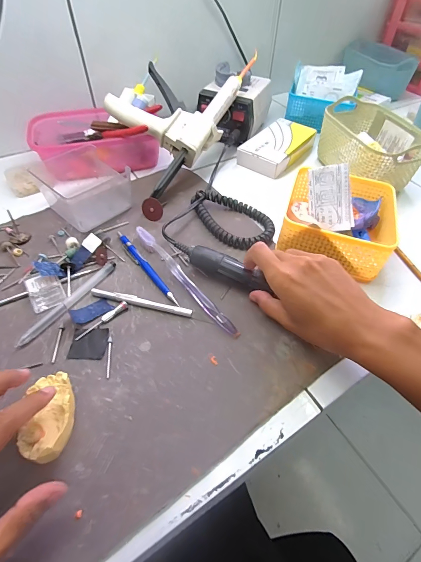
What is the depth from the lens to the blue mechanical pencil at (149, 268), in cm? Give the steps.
Opposite edges: (118, 234), (178, 306)
True span parallel to the image plane ~ 11.3 cm
Span in pixels = sqrt((178 - 118)**2 + (306 - 234)**2) = 94 px
Focal length ~ 320 px
Distance from the camera = focal length * true span / span in pixels = 320 * 11.3 / 94 = 38.5 cm
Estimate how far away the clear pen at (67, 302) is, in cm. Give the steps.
Opposite edges: (16, 346), (115, 265)
True span parallel to the image plane ~ 13.9 cm
Span in pixels = sqrt((115 - 16)**2 + (346 - 265)**2) = 128 px
Distance from the camera = focal length * true span / span in pixels = 320 * 13.9 / 128 = 34.8 cm
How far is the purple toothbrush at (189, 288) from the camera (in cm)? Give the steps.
Opposite edges: (136, 228), (236, 337)
True span parallel to the image plane ~ 17.1 cm
Span in pixels = sqrt((236 - 136)**2 + (337 - 228)**2) = 148 px
Distance from the camera = focal length * true span / span in pixels = 320 * 17.1 / 148 = 37.0 cm
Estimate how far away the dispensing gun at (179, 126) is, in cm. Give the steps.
Opposite edges: (257, 52), (141, 205)
True span parallel to the image plane ~ 29.3 cm
Span in pixels = sqrt((257 - 141)**2 + (205 - 52)**2) = 192 px
Distance from the camera = focal length * true span / span in pixels = 320 * 29.3 / 192 = 48.8 cm
